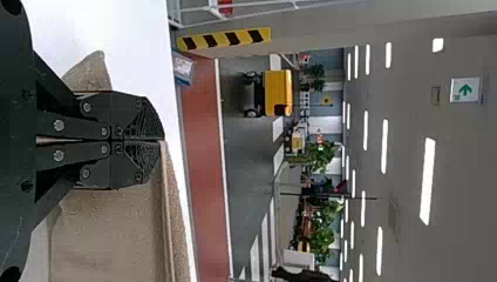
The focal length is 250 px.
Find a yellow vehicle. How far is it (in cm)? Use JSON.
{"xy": [271, 103], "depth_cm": 401.1}
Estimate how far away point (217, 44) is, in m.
2.057
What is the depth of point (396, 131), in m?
5.071
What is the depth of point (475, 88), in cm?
238.8
